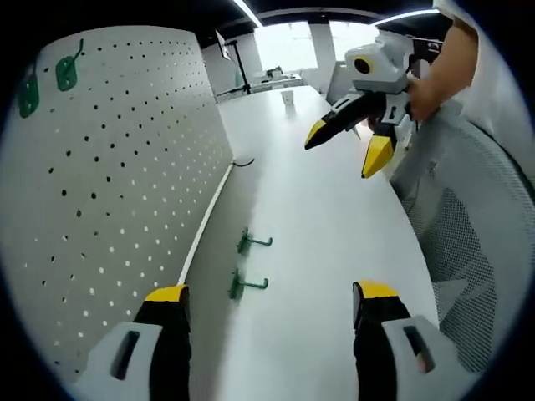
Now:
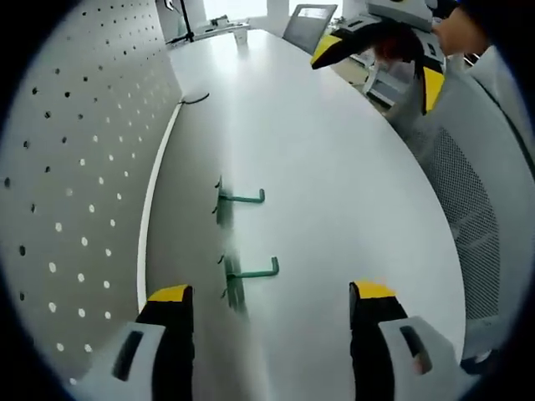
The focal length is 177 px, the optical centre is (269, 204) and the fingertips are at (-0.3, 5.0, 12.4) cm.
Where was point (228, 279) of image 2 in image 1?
[235, 284]
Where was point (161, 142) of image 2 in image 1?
[211, 200]
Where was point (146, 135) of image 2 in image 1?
[193, 187]
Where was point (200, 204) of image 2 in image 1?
[229, 241]
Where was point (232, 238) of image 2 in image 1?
[245, 265]
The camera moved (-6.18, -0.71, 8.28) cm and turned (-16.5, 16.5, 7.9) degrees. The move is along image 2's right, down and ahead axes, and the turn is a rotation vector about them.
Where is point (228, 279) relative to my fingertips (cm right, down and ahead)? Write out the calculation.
Same point in image 1: (235, 284)
Lens distortion: too large to triangulate
Depth by eye ≈ 12.8 cm
Right of the camera ≈ -3.2 cm
Down from the camera ≈ 5.9 cm
Offset = (right, down, depth) − fingertips = (-3.2, 5.9, 12.8) − (-0.3, 5.0, 12.4) = (-2.9, 0.9, 0.4) cm
Between the fingers? maybe
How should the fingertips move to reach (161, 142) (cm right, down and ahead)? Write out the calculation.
Same point in image 1: (211, 200)
Lens distortion: too large to triangulate
Depth by eye ≈ 20.5 cm
Right of the camera ≈ -15.2 cm
Down from the camera ≈ -8.7 cm
Offset = (right, down, depth) − fingertips = (-15.2, -8.7, 20.5) − (-0.3, 5.0, 12.4) = (-14.9, -13.7, 8.1) cm
Between the fingers? no
